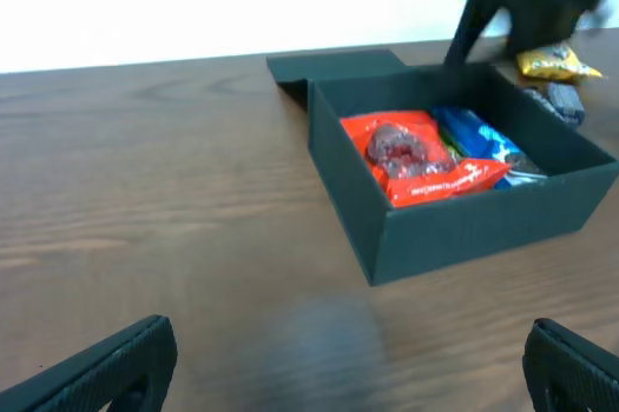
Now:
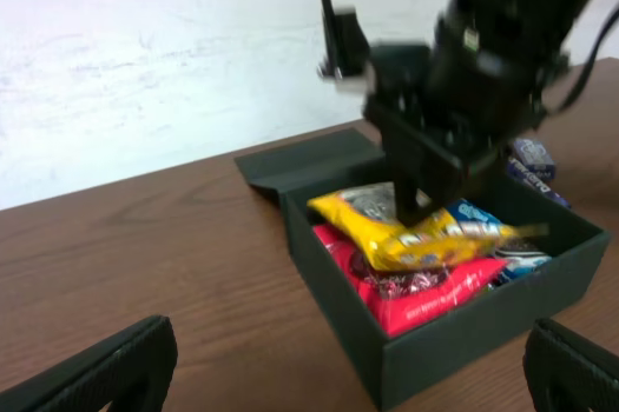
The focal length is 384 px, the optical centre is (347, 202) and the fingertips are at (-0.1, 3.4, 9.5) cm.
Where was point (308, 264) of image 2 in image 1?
[325, 150]
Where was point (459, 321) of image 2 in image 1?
[460, 210]
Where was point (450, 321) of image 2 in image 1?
[453, 206]
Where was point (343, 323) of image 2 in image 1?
[349, 204]
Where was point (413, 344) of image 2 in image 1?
[413, 220]
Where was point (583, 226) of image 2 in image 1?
[595, 153]
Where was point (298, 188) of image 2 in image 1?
[328, 80]
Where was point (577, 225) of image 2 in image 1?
[589, 152]
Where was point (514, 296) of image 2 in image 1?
[516, 200]
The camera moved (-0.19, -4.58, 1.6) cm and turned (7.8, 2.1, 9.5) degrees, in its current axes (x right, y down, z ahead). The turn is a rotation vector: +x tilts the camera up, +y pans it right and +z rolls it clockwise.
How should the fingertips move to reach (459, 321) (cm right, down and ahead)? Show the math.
Same point in image 1: (460, 210)
Lens distortion: small
Corrected for the turn = (460, 210) rotated by (-7.8, -2.1, -9.5) degrees = (450, 244)
Disparity in y = 244 - 321 = -77 px
Pixels from centre = 244 - 202 = 42 px
Depth = (focal length · move down - pixels from centre · move ahead) / disparity = (384 · (-4.58) - 42 · 1.6) / (-77) = (-1758.72 - 67.2) / (-77) = -1825.92 / (-77) = 23.7 cm
Right of the camera = (x - centre x) · depth / focal length = (459 - 347) · 23.7 / 384 = 6.9 cm
Down from the camera = (y - centre y) · depth / focal length = (321 - 202) · 23.7 / 384 = 7.3 cm
Offset = (right, down, depth) - fingertips = (6.9, 7.3, 23.7) - (-0.1, 3.4, 9.5) = (7.0, 3.9, 14.2) cm
Between the fingers? no
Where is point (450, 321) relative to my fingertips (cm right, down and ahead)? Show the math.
Same point in image 1: (453, 206)
Lens distortion: small
Corrected for the turn = (453, 206) rotated by (-7.8, -2.1, -9.5) degrees = (442, 242)
Disparity in y = 242 - 321 = -79 px
Pixels from centre = 242 - 202 = 40 px
Depth = (focal length · move down - pixels from centre · move ahead) / disparity = (384 · (-4.58) - 40 · 1.6) / (-79) = (-1758.72 - 64) / (-79) = -1822.72 / (-79) = 23.1 cm
Right of the camera = (x - centre x) · depth / focal length = (450 - 347) · 23.1 / 384 = 6.2 cm
Down from the camera = (y - centre y) · depth / focal length = (321 - 202) · 23.1 / 384 = 7.2 cm
Offset = (right, down, depth) - fingertips = (6.2, 7.2, 23.1) - (-0.1, 3.4, 9.5) = (6.3, 3.8, 13.6) cm
Between the fingers? no
